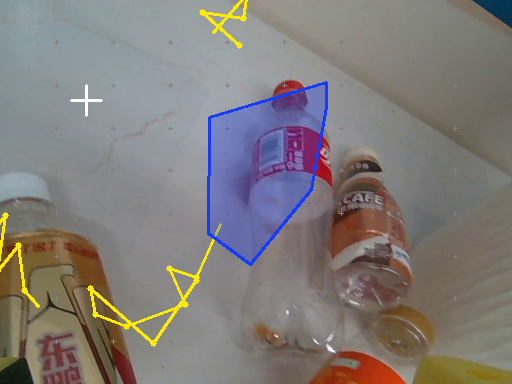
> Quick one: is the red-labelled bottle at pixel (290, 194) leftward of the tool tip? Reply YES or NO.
NO.
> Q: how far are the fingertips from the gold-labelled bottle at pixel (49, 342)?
8.4 cm in a straight line.
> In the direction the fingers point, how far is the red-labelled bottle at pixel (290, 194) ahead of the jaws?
The red-labelled bottle at pixel (290, 194) is 17.4 cm ahead.
